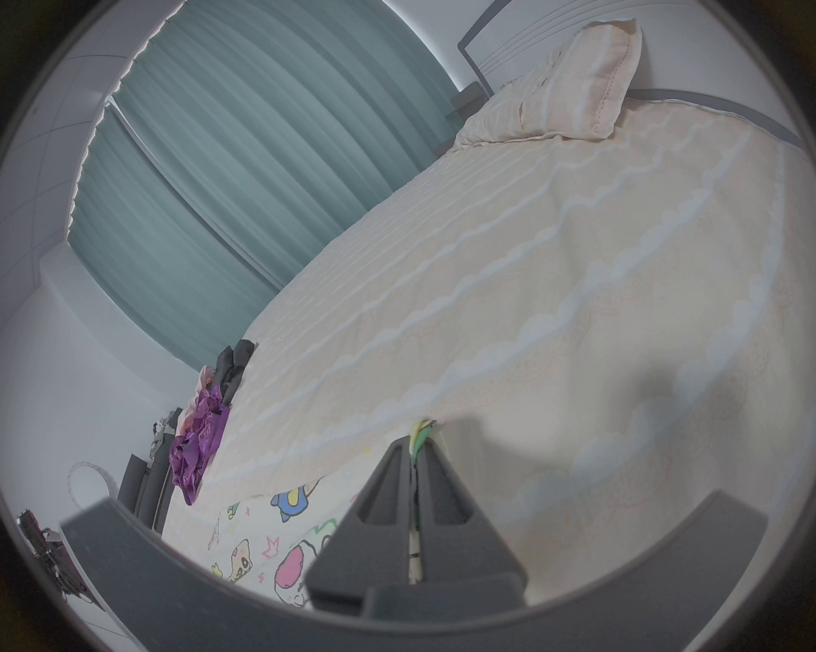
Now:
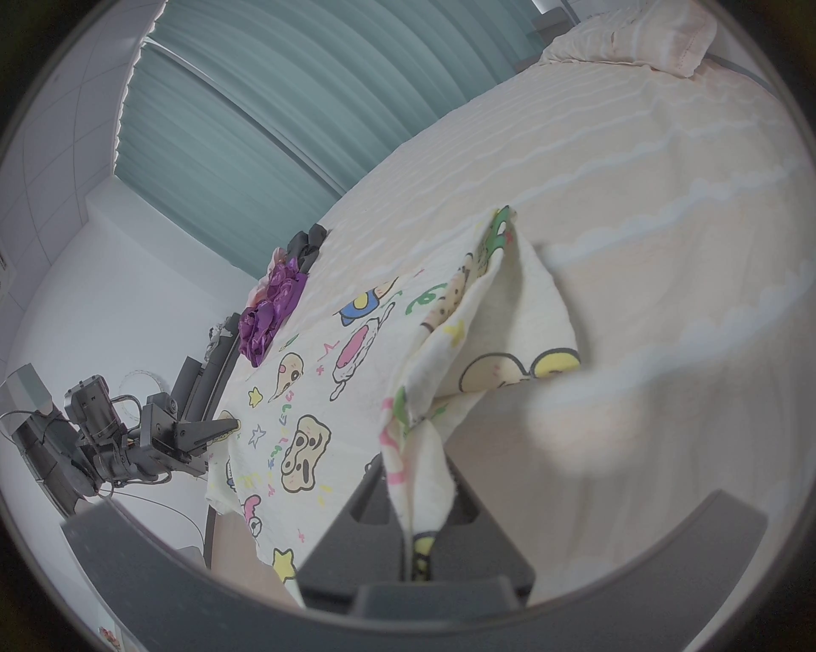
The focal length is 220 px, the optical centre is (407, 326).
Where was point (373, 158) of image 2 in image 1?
[308, 250]
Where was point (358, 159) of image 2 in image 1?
[292, 252]
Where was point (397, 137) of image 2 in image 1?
[328, 230]
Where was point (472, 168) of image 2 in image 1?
[354, 329]
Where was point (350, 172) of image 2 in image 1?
[286, 265]
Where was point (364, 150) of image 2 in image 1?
[298, 243]
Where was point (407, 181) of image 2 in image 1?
[312, 312]
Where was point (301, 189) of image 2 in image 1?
[238, 282]
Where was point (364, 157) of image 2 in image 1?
[298, 250]
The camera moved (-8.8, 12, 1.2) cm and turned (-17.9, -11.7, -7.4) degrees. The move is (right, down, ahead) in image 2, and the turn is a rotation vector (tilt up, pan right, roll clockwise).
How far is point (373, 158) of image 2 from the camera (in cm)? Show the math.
Same point in image 1: (308, 250)
Lens distortion: too large to triangulate
Estimated depth ≈ 121.6 cm
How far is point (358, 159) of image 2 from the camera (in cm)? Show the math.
Same point in image 1: (292, 252)
Lens distortion: too large to triangulate
Estimated depth ≈ 122.5 cm
